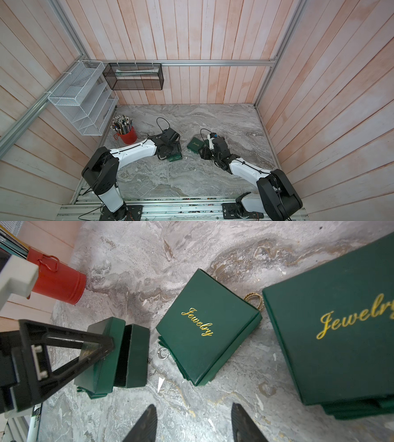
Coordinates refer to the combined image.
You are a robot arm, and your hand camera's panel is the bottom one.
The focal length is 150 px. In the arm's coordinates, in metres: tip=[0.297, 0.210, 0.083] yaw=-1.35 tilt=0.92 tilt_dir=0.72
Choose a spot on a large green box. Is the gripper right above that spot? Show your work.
Large green box: at (351, 316)
Spot straight below the gripper: (233, 400)
Error right in the picture: about 0.094 m
Error up in the picture: about 0.056 m
Picture right, in the arm's axes = (cos(yaw), sin(yaw)) = (cos(-1.35), sin(-1.35)) = (0.219, -0.976)
Picture up, in the arm's axes = (-sin(yaw), cos(yaw)) = (0.976, 0.219)
Move = error right * picture right + error up * picture up = 0.094 * (0.219, -0.976) + 0.056 * (0.976, 0.219) = (0.075, -0.079) m
New position = tip + move = (0.297, 0.210) + (0.075, -0.079) = (0.372, 0.131) m
Length of the move = sqrt(0.075^2 + (-0.079)^2) = 0.109 m
Lined up (within 0.02 m)? 0.109 >= 0.02, so no
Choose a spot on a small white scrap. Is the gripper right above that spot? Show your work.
Small white scrap: at (160, 382)
Spot straight below the gripper: (233, 400)
Error right in the picture: about -0.099 m
Error up in the picture: about 0.014 m
Picture right, in the arm's axes = (cos(yaw), sin(yaw)) = (cos(-1.35), sin(-1.35)) = (0.219, -0.976)
Picture up, in the arm's axes = (-sin(yaw), cos(yaw)) = (0.976, 0.219)
Move = error right * picture right + error up * picture up = -0.099 * (0.219, -0.976) + 0.014 * (0.976, 0.219) = (-0.008, 0.100) m
New position = tip + move = (0.297, 0.210) + (-0.008, 0.100) = (0.289, 0.310) m
Length of the move = sqrt((-0.008)^2 + 0.100^2) = 0.100 m
Lined up (within 0.02 m)? 0.100 >= 0.02, so no
